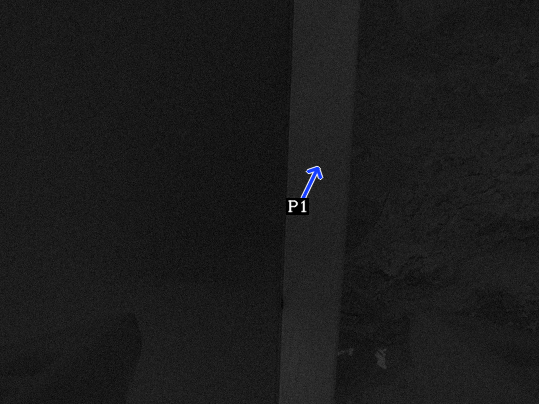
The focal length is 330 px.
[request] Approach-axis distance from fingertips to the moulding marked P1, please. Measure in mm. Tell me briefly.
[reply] Something like 22 millimetres.
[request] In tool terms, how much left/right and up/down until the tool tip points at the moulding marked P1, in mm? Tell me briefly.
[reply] Correction is 13 millimetres right and 40 millimetres up.
